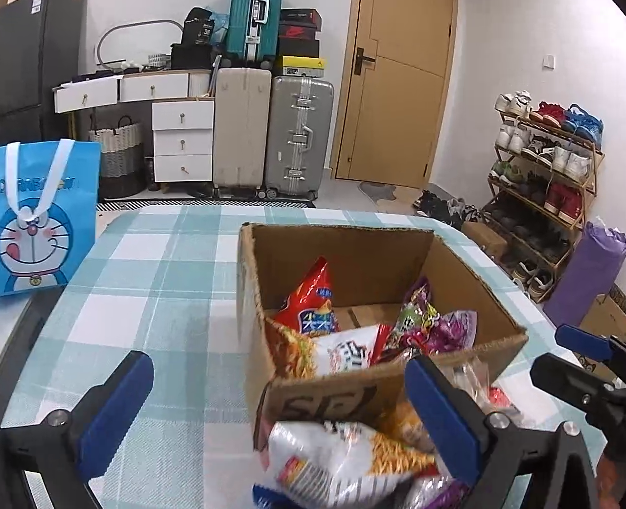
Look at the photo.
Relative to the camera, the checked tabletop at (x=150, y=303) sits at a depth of 36.2 cm.
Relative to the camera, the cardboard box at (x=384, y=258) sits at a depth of 36.8 cm.
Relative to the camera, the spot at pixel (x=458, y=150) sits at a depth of 266.8 cm.
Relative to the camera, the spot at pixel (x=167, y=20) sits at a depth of 160.9 cm.
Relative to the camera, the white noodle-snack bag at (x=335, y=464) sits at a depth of 15.3 cm.
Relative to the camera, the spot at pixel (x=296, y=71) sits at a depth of 186.3 cm.
